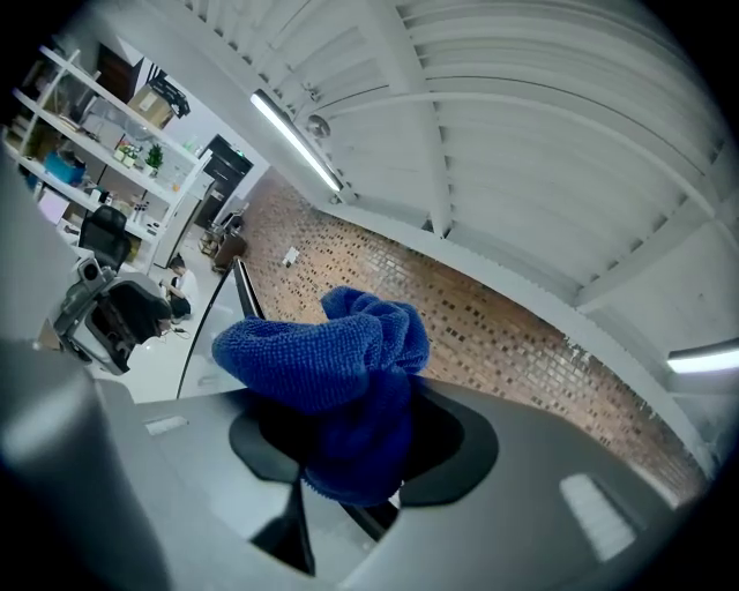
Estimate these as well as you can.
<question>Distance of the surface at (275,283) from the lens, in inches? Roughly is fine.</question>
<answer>102 inches</answer>
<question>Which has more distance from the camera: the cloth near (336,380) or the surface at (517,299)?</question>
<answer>the surface at (517,299)</answer>
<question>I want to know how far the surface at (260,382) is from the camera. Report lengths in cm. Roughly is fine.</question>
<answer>6 centimeters</answer>
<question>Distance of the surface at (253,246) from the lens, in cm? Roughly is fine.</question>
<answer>343 centimeters</answer>
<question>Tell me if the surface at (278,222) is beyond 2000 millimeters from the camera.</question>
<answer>yep</answer>
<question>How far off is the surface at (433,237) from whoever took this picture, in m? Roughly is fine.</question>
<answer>1.61 meters</answer>
